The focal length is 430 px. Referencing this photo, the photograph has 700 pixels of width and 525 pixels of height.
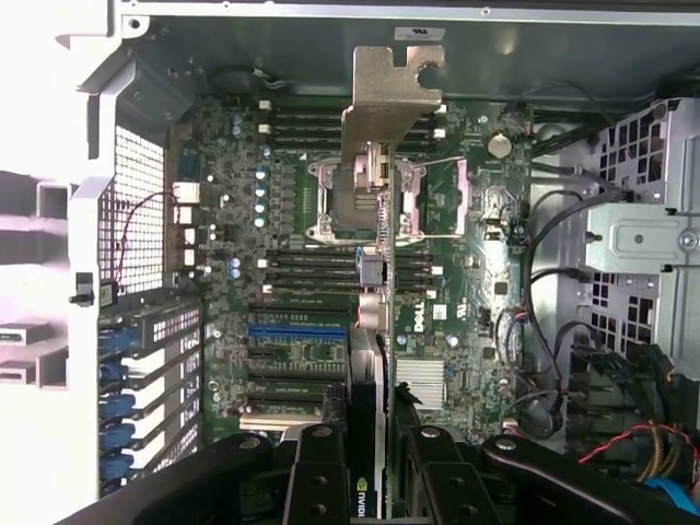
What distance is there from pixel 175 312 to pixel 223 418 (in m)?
0.12

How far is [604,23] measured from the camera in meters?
0.23

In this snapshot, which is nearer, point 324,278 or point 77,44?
point 77,44

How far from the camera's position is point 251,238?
0.38m

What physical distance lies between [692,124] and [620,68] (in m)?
0.06

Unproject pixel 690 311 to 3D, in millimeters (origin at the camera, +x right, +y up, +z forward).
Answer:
(237, -30, 295)

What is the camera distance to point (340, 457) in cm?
9.2

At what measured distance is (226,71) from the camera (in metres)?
0.32

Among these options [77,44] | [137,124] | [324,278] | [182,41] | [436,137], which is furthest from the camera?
[324,278]

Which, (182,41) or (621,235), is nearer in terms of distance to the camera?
(182,41)

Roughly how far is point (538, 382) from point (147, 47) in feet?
1.28

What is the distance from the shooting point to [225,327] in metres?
0.39

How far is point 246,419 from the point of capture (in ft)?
1.23

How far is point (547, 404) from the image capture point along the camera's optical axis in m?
0.37

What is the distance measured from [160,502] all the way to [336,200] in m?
0.32

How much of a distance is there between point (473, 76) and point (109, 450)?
36.2cm

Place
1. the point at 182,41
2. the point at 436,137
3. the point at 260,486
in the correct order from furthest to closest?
the point at 436,137 > the point at 182,41 > the point at 260,486

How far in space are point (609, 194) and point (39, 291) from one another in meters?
0.49

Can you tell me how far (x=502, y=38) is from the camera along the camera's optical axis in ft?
0.82

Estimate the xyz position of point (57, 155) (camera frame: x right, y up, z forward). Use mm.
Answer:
(-276, 106, 403)

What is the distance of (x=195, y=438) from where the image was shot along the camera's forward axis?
37.4cm

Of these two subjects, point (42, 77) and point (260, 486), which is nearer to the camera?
point (260, 486)

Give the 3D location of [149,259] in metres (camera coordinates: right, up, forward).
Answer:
(-0.151, 0.006, 0.325)
